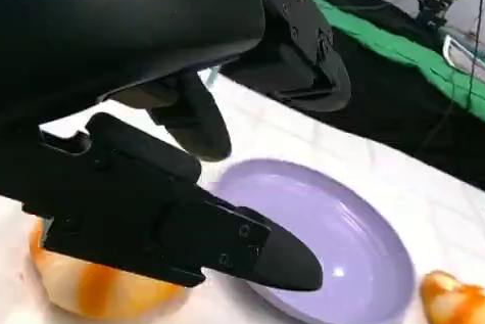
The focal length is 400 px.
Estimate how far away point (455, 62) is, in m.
1.08
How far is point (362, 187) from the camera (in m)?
0.52
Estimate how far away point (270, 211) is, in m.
0.39
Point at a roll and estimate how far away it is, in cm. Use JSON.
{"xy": [94, 283], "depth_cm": 22.2}
